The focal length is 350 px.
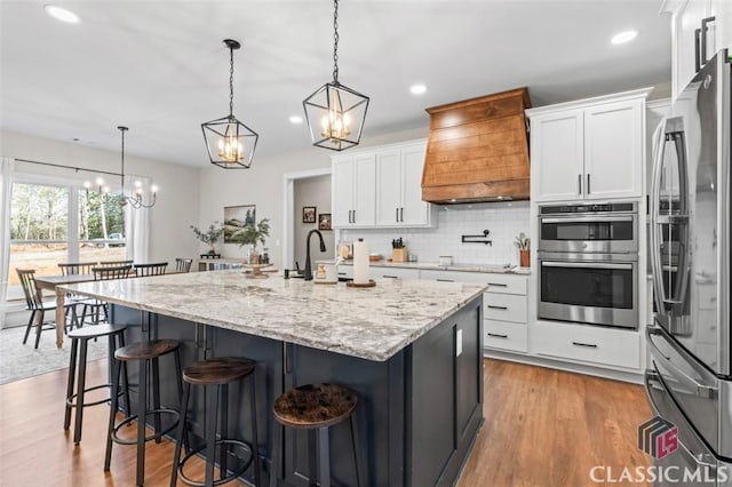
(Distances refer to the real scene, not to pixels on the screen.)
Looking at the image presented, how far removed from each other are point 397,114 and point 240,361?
11.5 feet

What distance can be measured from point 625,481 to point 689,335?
41.5 inches

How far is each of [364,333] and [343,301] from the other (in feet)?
2.04

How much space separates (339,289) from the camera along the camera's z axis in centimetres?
223

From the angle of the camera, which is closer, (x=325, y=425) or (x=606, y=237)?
(x=325, y=425)

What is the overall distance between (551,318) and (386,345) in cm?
292

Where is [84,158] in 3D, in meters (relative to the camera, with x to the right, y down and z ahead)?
(-4.53, -1.37, 5.71)

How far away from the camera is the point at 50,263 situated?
552 cm

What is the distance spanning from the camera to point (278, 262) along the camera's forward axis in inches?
246

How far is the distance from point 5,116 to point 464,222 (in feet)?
19.0

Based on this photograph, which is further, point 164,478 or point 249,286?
point 249,286

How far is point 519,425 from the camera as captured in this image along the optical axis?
2.39m

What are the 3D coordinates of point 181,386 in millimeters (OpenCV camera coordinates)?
(-1094, 850, 2102)

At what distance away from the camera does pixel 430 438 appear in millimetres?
1530

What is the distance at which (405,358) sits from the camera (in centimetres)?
134

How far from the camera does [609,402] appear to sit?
274cm

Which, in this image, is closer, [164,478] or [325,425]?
[325,425]

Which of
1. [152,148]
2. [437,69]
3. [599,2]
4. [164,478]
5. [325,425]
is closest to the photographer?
[325,425]

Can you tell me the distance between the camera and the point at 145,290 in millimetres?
2150

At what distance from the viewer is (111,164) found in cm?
604

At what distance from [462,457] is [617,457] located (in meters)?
0.92

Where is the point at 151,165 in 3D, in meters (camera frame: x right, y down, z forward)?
(-3.99, -1.46, 6.60)

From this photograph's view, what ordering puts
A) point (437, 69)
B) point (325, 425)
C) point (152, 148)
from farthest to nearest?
point (152, 148), point (437, 69), point (325, 425)
